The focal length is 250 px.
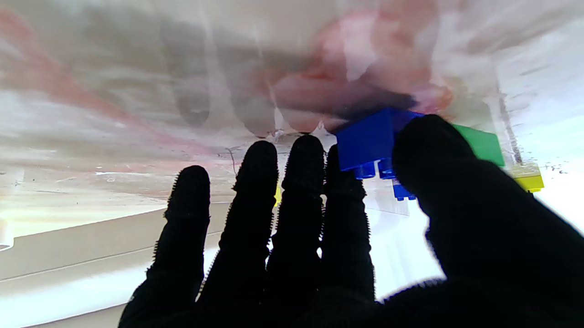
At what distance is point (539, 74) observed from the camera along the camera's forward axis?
0.256 feet

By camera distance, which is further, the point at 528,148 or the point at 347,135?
the point at 528,148

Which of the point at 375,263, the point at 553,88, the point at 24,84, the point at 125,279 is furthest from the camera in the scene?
the point at 375,263

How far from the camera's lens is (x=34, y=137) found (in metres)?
0.10

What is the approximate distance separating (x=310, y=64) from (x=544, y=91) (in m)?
0.09

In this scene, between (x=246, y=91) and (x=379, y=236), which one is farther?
(x=379, y=236)

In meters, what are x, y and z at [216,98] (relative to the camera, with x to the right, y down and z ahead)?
(-0.022, -0.021, 0.082)

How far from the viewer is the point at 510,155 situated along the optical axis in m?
0.20

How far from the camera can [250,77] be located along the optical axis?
0.235 feet

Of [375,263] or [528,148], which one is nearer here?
[528,148]

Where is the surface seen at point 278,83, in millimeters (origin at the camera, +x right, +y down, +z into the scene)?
(-1, -24, 76)

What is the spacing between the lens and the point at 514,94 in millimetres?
91

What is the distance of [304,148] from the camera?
0.360ft

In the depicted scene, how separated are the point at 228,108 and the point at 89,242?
1.473 ft

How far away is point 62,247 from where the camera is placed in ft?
1.26

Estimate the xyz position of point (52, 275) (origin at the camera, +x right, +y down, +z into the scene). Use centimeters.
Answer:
(-34.8, 17.1, 36.9)

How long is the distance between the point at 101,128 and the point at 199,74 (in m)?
0.06

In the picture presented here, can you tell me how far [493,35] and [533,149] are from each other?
179 millimetres

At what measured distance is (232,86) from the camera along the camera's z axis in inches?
2.96

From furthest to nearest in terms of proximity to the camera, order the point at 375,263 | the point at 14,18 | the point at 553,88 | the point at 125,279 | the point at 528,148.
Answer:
the point at 375,263 > the point at 125,279 > the point at 528,148 > the point at 553,88 > the point at 14,18

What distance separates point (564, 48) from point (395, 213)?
26.39 inches

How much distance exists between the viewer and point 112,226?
1.356 ft

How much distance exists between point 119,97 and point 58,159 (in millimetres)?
93
